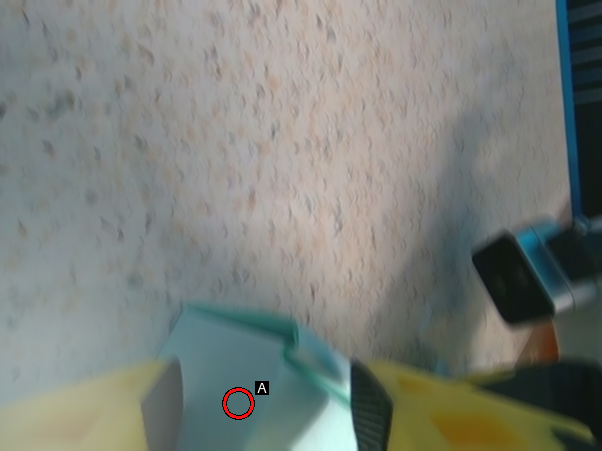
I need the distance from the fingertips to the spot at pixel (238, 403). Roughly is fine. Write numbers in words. nine millimetres
